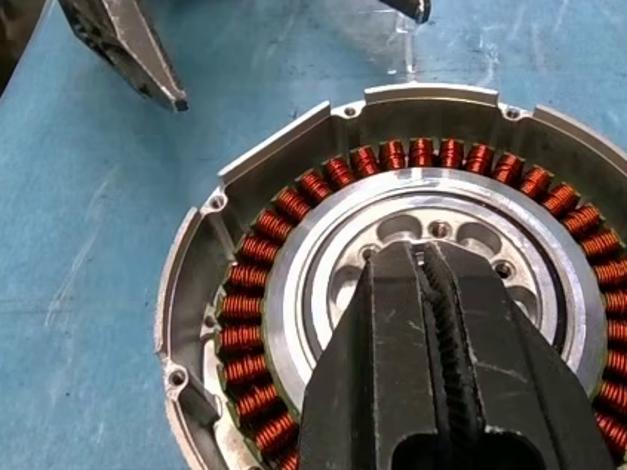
### please estimate depth for point (350, 193)
[centimeters]
11.9 cm

### Camera-to-point (257, 352) range, in centimeters?
11.0 cm

### Estimate the distance that separates point (516, 240) and point (350, 193). [centimeters]
3.4 cm

